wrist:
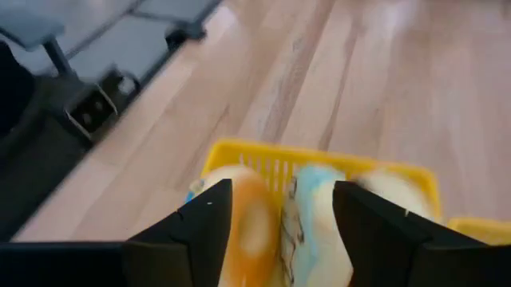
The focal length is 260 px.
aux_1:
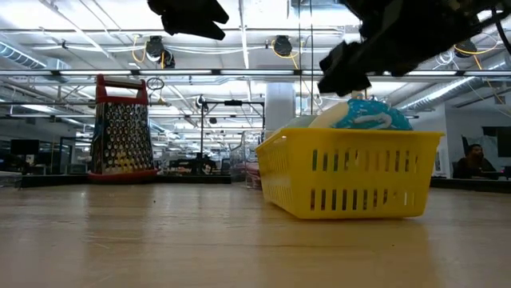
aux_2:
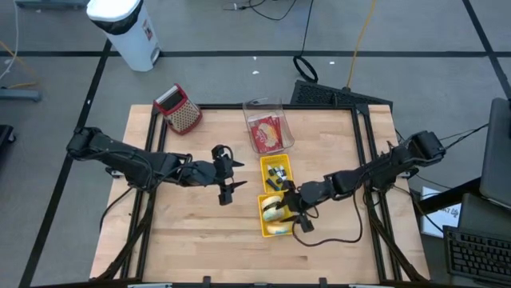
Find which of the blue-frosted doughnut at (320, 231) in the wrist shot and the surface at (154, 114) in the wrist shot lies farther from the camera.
the surface at (154, 114) in the wrist shot

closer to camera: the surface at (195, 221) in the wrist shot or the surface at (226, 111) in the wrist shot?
the surface at (195, 221) in the wrist shot

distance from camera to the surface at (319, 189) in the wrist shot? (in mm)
137mm

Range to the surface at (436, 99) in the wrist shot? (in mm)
281mm

